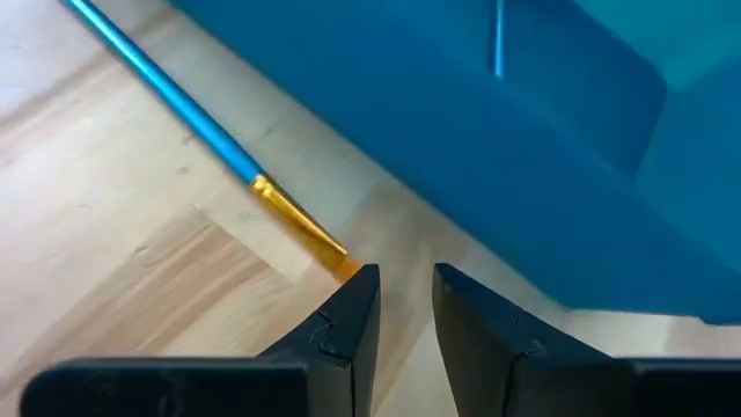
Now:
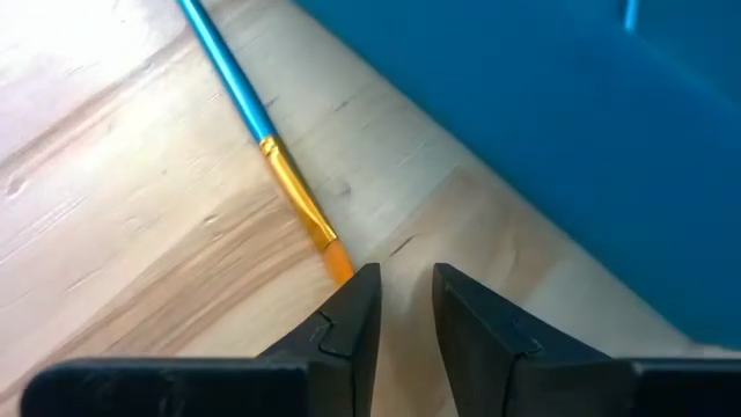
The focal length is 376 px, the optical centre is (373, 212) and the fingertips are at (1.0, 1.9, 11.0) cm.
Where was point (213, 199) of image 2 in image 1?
[143, 231]
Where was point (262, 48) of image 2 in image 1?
[191, 72]
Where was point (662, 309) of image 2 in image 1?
[542, 285]
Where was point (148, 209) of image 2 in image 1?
[71, 245]
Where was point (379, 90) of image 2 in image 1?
[301, 118]
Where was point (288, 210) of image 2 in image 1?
[225, 234]
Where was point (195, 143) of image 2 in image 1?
[117, 175]
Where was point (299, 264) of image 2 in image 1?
[243, 283]
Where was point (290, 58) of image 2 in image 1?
[215, 86]
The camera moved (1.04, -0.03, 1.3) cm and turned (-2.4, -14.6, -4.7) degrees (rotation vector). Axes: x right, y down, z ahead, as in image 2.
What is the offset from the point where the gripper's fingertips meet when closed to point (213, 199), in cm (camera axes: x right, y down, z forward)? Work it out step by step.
Same point in image 1: (143, 231)
Lens distortion: small
With the camera's turn undone = (143, 231) rotated by (2.4, 14.6, 4.7) degrees = (259, 201)
Disparity in x = 259 - 213 = 46 px
Pixels from centre = 259 - 373 = -114 px
Depth = (focal length · move right - pixels from centre · move ahead) / disparity = (376 · 1.04 - (-114) · 1.3) / 46 = (391.04 - (-148.2)) / 46 = 539.24 / 46 = 11.7 cm
Right of the camera = (x - centre x) · depth / focal length = (213 - 373) · 11.7 / 376 = -5.0 cm
Down from the camera = (y - centre y) · depth / focal length = (199 - 212) · 11.7 / 376 = -0.4 cm
Offset = (right, down, depth) - fingertips = (-5.0, -0.4, 11.7) - (1.0, 1.9, 11.0) = (-6.0, -2.3, 0.7) cm
Between the fingers? no
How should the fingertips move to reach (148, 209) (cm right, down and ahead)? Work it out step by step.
Same point in image 1: (71, 245)
Lens distortion: small
With the camera's turn undone = (71, 245) rotated by (2.4, 14.6, 4.7) degrees = (204, 208)
Disparity in x = 204 - 148 = 56 px
Pixels from centre = 204 - 373 = -169 px
Depth = (focal length · move right - pixels from centre · move ahead) / disparity = (376 · 1.04 - (-169) · 1.3) / 56 = (391.04 - (-219.7)) / 56 = 610.74 / 56 = 10.9 cm
Right of the camera = (x - centre x) · depth / focal length = (148 - 373) · 10.9 / 376 = -6.5 cm
Down from the camera = (y - centre y) · depth / focal length = (209 - 212) · 10.9 / 376 = -0.1 cm
Offset = (right, down, depth) - fingertips = (-6.5, -0.1, 10.9) - (1.0, 1.9, 11.0) = (-7.5, -2.0, -0.1) cm
Between the fingers? no
